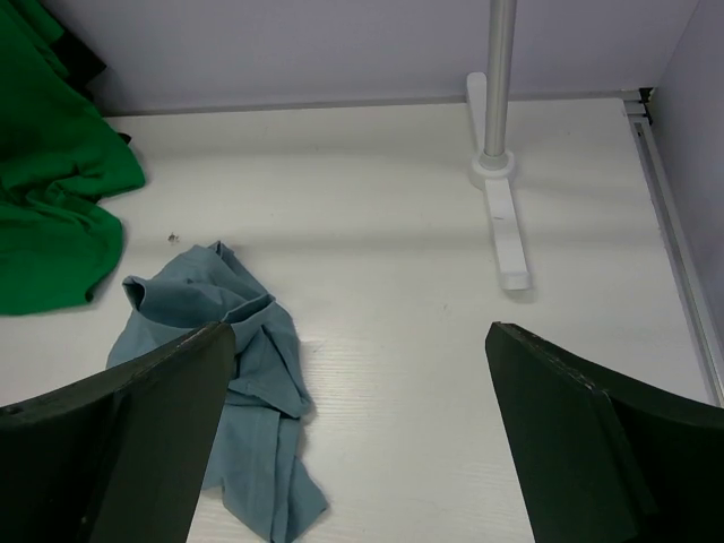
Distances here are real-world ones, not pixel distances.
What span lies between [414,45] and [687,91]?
0.361m

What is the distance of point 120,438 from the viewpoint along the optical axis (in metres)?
0.082

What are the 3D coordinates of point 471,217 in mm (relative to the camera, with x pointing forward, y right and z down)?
(559, 142, -65)

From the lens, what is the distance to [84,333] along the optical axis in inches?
21.54

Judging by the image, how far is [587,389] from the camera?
0.277 feet

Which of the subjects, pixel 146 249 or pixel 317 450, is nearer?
pixel 317 450

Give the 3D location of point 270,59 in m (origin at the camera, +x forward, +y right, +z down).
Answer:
(0.685, -0.135, -0.325)

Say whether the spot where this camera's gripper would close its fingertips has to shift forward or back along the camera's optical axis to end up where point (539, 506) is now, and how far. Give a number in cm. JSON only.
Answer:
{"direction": "back", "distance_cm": 4.2}

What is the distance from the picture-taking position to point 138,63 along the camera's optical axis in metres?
0.720

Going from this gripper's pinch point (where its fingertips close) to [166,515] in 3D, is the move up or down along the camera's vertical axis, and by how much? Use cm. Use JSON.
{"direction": "down", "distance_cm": 3.6}

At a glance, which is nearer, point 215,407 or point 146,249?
point 215,407

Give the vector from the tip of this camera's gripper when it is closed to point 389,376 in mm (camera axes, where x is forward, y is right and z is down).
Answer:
(317, 33, 90)

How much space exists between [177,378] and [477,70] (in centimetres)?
68.1

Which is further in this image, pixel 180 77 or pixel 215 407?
pixel 180 77

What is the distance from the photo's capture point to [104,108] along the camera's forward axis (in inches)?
31.77

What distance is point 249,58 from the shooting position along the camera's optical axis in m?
0.687

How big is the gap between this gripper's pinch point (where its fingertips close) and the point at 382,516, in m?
0.321

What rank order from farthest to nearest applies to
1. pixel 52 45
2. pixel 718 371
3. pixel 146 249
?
pixel 52 45, pixel 146 249, pixel 718 371

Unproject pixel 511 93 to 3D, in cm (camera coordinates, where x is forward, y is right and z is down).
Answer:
(68.3, 23.7, -27.2)

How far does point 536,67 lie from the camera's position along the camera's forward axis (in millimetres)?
647

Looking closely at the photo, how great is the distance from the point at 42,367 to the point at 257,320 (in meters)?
0.302

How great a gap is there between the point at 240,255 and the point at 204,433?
471 millimetres

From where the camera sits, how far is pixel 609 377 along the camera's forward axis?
9.1 cm

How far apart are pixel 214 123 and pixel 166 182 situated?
0.133 meters

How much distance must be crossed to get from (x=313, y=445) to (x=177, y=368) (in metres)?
0.364

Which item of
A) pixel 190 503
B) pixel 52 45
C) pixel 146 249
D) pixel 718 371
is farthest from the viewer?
pixel 52 45

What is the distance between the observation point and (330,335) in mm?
500
